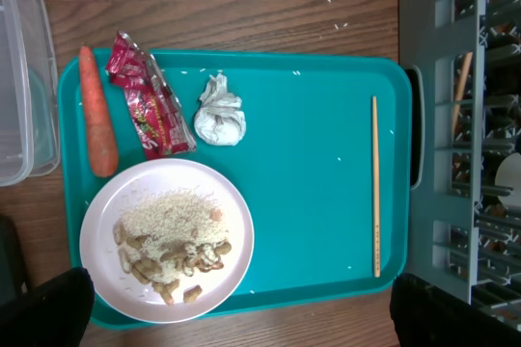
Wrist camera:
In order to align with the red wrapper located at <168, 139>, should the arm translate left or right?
Left.

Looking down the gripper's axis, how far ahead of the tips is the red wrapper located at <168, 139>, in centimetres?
24.6 cm.

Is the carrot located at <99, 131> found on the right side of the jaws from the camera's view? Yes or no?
No.

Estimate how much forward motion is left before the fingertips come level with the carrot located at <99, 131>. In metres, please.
0.225 m.

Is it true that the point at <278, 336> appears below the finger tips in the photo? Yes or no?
Yes.

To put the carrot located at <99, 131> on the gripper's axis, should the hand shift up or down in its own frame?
Down.

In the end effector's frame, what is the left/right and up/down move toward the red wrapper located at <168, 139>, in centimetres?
7.9 cm left; 4.2 cm down.

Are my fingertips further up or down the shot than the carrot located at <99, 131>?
Down.

